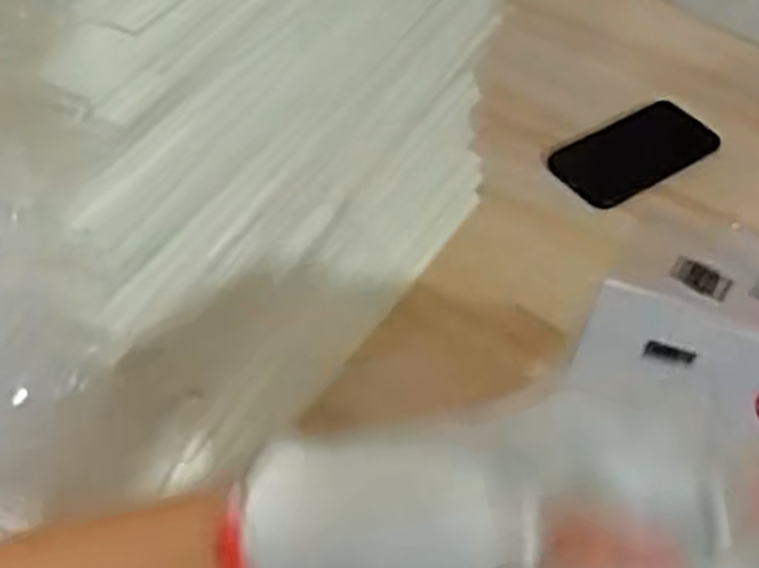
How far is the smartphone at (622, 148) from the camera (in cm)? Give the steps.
Edge pixels: (566, 187), (700, 120)
Actual size across the view ≈ 13.1 cm
Size in pixels = √((700 - 566)² + (187 - 120)²) = 150 px
Focal length ≈ 1050 px
Depth = focal length × actual size / size in pixels = 1050 × 13.1 / 150 = 91.7 cm
